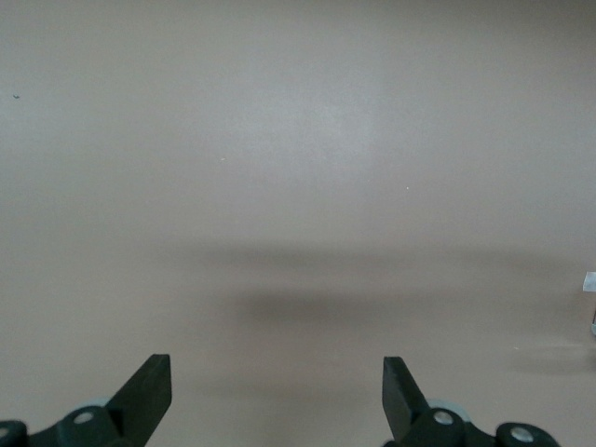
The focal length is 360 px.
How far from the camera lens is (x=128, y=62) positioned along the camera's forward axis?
20.17 inches

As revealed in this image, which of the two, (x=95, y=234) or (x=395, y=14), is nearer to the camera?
(x=395, y=14)

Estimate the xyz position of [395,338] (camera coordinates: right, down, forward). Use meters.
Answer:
(0.148, 0.173, 0.563)

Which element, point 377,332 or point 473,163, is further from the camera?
point 377,332

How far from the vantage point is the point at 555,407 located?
0.57 meters

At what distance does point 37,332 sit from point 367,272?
531 millimetres

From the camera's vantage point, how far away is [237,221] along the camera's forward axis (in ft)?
1.78

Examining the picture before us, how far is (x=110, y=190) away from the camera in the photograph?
538 millimetres

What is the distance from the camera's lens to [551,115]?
513 mm

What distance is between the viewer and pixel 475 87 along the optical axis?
1.672 ft

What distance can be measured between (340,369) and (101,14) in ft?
2.07

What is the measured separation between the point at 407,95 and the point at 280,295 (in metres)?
0.35

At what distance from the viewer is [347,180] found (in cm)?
53.1

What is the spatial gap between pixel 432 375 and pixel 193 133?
0.52 meters

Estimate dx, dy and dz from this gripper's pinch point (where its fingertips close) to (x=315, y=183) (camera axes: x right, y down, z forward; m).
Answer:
(0.031, -0.126, 0.368)

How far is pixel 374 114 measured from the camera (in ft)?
1.70

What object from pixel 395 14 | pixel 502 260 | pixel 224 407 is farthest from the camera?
pixel 224 407

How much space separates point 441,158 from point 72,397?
0.69 meters

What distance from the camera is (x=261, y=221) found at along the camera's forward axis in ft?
1.78

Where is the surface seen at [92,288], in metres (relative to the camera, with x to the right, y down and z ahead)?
(-0.325, 0.095, 0.560)

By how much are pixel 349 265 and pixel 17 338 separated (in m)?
0.54

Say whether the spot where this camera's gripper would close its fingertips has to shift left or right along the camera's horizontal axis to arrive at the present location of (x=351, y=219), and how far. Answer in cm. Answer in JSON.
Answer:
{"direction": "right", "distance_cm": 8.6}

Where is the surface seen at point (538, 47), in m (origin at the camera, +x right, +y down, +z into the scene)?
(0.333, -0.252, 0.501)

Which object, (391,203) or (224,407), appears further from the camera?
(224,407)

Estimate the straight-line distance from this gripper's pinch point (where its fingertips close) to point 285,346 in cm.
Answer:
42.3

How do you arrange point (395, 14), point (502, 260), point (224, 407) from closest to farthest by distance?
point (395, 14), point (502, 260), point (224, 407)

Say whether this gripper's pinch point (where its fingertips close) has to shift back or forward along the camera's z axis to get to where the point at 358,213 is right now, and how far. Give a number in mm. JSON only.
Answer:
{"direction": "forward", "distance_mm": 373}
